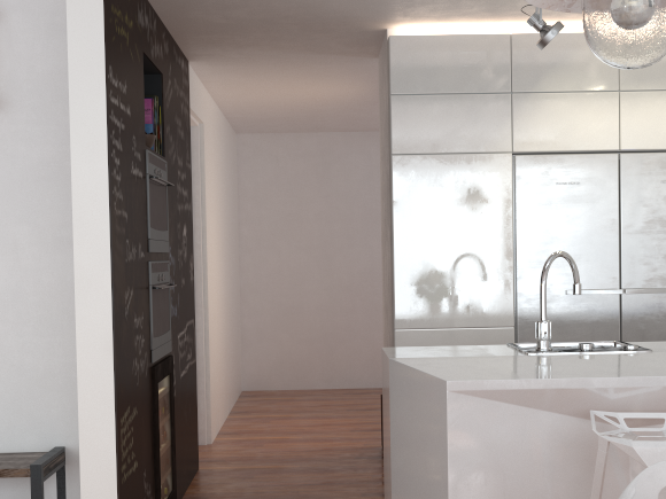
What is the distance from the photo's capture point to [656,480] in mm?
2774

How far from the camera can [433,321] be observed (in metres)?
5.34

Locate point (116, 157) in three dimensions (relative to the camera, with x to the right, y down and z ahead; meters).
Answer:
(-0.83, -0.35, 3.94)

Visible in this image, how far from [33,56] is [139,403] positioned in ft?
5.03

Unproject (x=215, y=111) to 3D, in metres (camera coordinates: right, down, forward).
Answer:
(-0.91, -1.06, 7.92)

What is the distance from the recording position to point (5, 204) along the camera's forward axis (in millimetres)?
4341

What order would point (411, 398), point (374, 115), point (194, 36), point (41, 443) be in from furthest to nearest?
1. point (374, 115)
2. point (194, 36)
3. point (41, 443)
4. point (411, 398)

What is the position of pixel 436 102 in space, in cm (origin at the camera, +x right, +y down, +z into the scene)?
(54, -76, 534)

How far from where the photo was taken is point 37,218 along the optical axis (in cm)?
434

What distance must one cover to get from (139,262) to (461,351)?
142 centimetres

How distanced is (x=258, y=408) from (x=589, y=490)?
5447mm

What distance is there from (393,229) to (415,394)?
1.78m

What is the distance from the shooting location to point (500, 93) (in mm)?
5372

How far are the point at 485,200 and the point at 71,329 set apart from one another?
88.2 inches

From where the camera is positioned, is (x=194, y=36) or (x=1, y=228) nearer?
(x=1, y=228)

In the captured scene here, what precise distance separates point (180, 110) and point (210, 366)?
207cm

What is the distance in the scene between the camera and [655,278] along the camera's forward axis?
536 centimetres

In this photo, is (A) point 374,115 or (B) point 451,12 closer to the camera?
(B) point 451,12

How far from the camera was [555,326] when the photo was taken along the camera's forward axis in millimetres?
5354

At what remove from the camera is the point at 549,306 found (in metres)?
5.36

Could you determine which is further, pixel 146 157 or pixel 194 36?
pixel 194 36

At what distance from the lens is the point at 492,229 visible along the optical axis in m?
5.34

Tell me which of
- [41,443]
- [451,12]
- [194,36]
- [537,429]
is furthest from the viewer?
[194,36]
